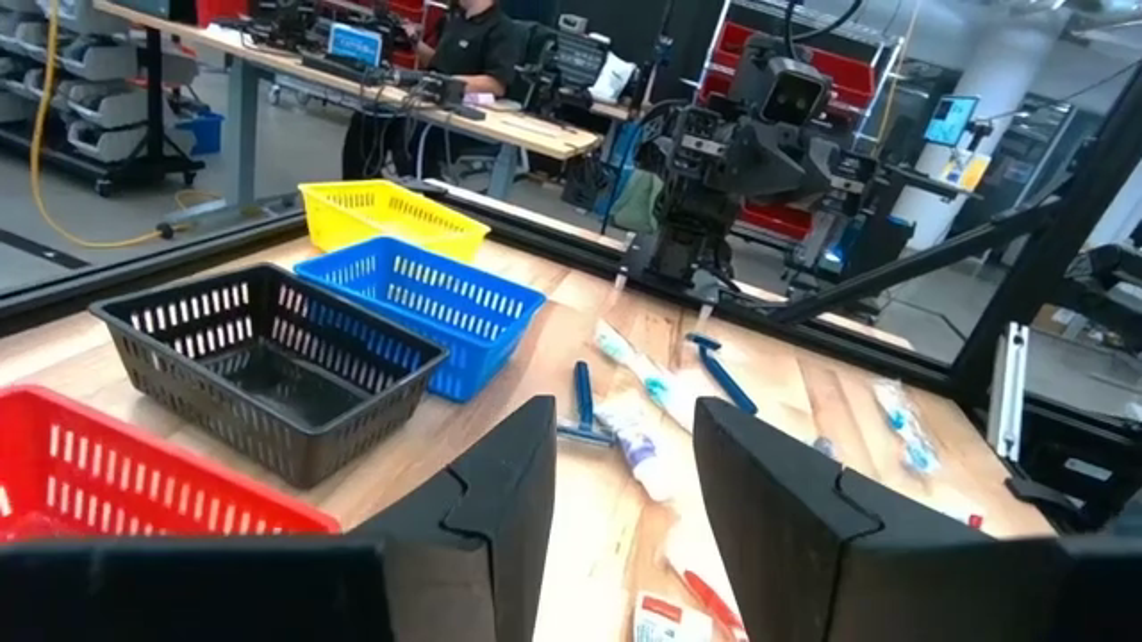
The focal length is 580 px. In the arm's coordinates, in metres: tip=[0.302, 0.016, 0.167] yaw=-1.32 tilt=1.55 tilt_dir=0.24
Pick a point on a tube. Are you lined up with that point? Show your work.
Tube: pixel (634, 437)
Spot straight below the gripper: below the picture
Offset right in the picture ≈ 0.072 m
Offset up in the picture ≈ 0.242 m
Picture right, in the arm's axes = (cos(yaw), sin(yaw)) = (cos(-1.32), sin(-1.32)) = (0.248, -0.969)
Picture up, in the arm's axes = (-sin(yaw), cos(yaw)) = (0.969, 0.248)
Move = offset right × picture right + offset up × picture up = 0.072 × (0.248, -0.969) + 0.242 × (0.969, 0.248) = (0.252, -0.010) m
Goal = tip + move = (0.302, 0.016) + (0.252, -0.010) = (0.554, 0.006) m
Length of the move = √(0.252² + (-0.010)²) = 0.252 m
Lined up (within 0.02 m)? 0.252 ≥ 0.02, so no
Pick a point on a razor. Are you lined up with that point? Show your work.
Razor: pixel (580, 403)
Spot straight below the gripper: below the picture
Offset right in the picture ≈ 0.038 m
Offset up in the picture ≈ 0.289 m
Picture right, in the arm's axes = (cos(yaw), sin(yaw)) = (cos(-1.32), sin(-1.32)) = (0.248, -0.969)
Picture up, in the arm's axes = (-sin(yaw), cos(yaw)) = (0.969, 0.248)
Move = offset right × picture right + offset up × picture up = 0.038 × (0.248, -0.969) + 0.289 × (0.969, 0.248) = (0.289, 0.035) m
Goal = tip + move = (0.302, 0.016) + (0.289, 0.035) = (0.591, 0.051) m
Length of the move = √(0.289² + 0.035²) = 0.291 m
Lined up (within 0.02 m)? 0.291 ≥ 0.02, so no
